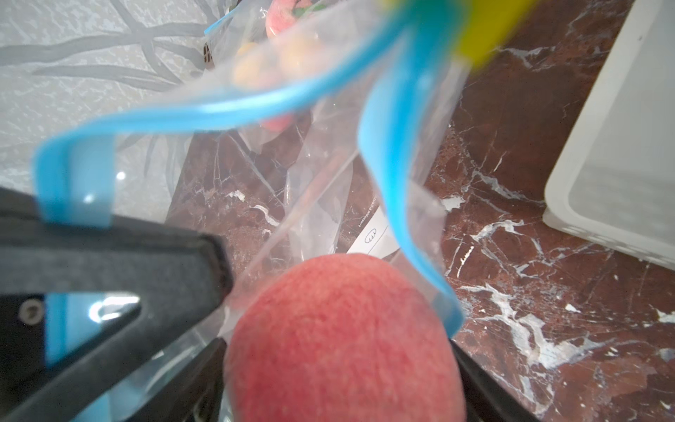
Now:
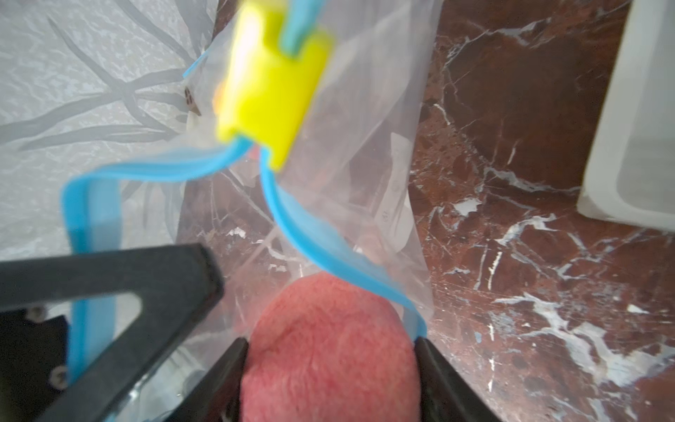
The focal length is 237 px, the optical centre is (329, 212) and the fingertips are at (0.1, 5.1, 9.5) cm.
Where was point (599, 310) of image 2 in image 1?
[543, 305]
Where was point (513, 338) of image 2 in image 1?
[469, 320]
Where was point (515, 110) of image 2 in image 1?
[509, 124]
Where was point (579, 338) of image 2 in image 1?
[523, 326]
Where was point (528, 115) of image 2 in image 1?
[519, 131]
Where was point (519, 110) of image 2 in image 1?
[512, 125]
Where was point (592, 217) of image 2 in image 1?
[553, 228]
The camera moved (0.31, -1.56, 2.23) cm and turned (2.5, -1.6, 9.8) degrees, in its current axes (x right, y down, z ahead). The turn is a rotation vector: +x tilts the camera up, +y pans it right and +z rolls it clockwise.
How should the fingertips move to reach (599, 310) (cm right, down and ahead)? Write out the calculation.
In image 1: (543, 305)
Lens distortion: small
With the camera's turn undone = (543, 305) rotated by (-2.5, 1.6, -9.8) degrees = (573, 280)
Shift in y = 280 - 310 = -30 px
Pixels from centre = 280 - 212 = 68 px
Depth = (focal length * move down - pixels from centre * move ahead) / shift = (237 * (-1.56) - 68 * 2.23) / (-30) = (-369.72 - 151.64) / (-30) = -521.36 / (-30) = 17.4 cm
Right of the camera: about 19.9 cm
Down from the camera: about 6.7 cm
Offset = (right, down, depth) - fingertips = (19.9, 6.7, 17.4) - (0.1, 5.1, 9.5) = (19.8, 1.6, 7.9) cm
Would closing now pinch that exact spot? no
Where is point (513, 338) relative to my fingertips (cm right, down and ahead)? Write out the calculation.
In image 1: (469, 320)
Lens distortion: small
With the camera's turn undone = (469, 320) rotated by (-2.5, 1.6, -9.8) degrees = (499, 308)
Shift in y = 308 - 338 = -30 px
Pixels from centre = 308 - 212 = 96 px
Depth = (focal length * move down - pixels from centre * move ahead) / shift = (237 * (-1.56) - 96 * 2.23) / (-30) = (-369.72 - 214.08) / (-30) = -583.8 / (-30) = 19.5 cm
Right of the camera: about 15.2 cm
Down from the camera: about 9.7 cm
Offset = (right, down, depth) - fingertips = (15.2, 9.7, 19.5) - (0.1, 5.1, 9.5) = (15.1, 4.6, 10.0) cm
Would closing now pinch that exact spot? no
